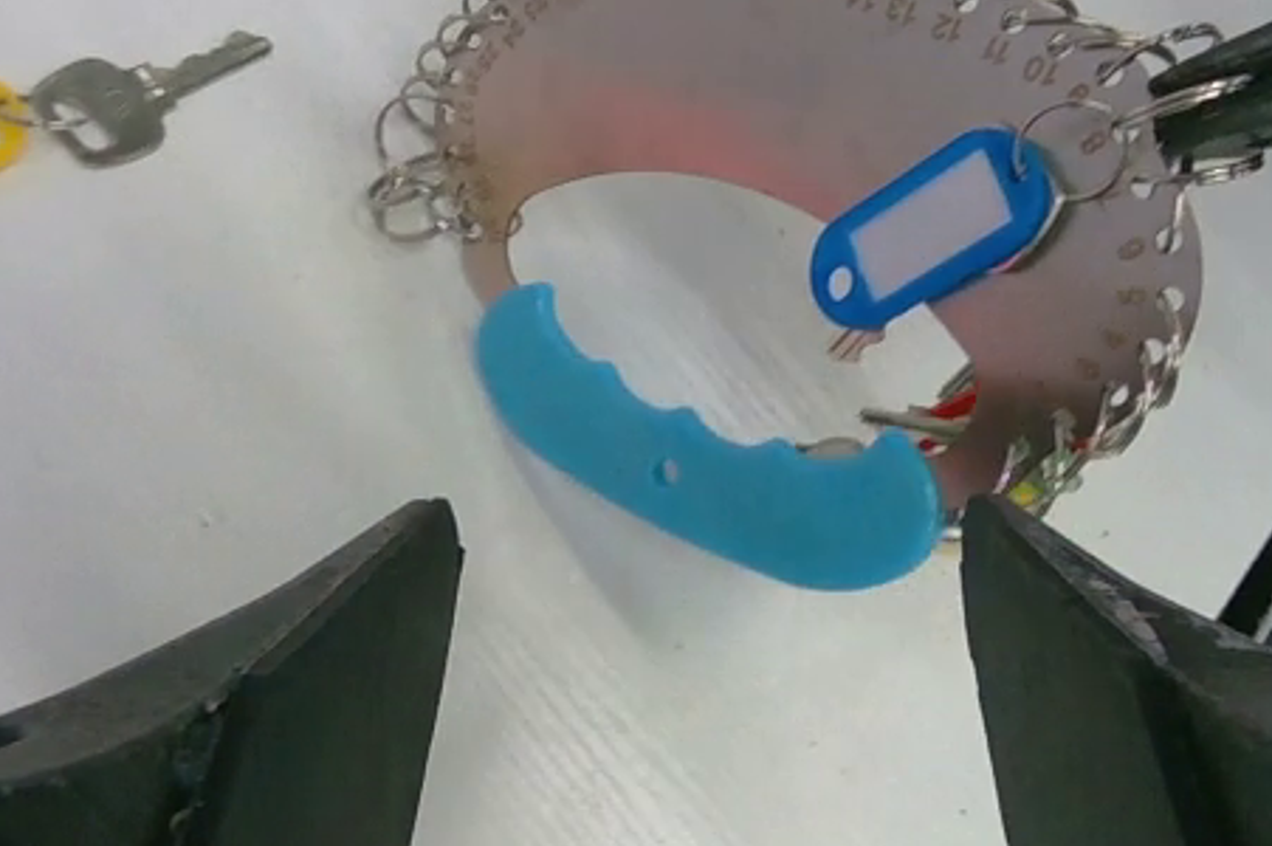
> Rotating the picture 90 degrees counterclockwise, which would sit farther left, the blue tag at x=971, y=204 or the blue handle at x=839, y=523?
the blue tag
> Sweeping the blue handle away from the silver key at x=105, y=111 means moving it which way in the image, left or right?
right
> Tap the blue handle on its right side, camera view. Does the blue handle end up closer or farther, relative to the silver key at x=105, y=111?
closer
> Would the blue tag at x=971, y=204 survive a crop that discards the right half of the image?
no
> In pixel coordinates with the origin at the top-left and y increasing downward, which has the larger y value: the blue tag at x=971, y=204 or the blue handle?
the blue handle
